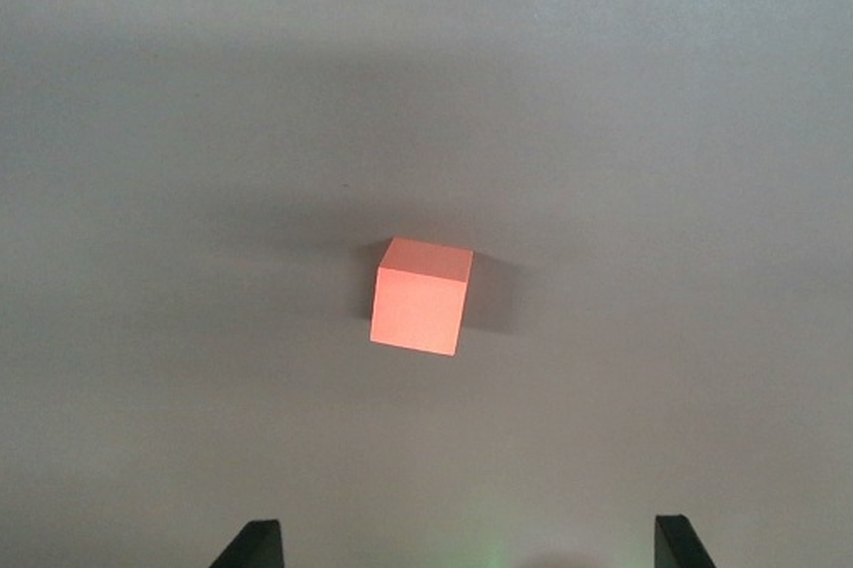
the orange block at (421, 278) width, estimated: 6.1 centimetres
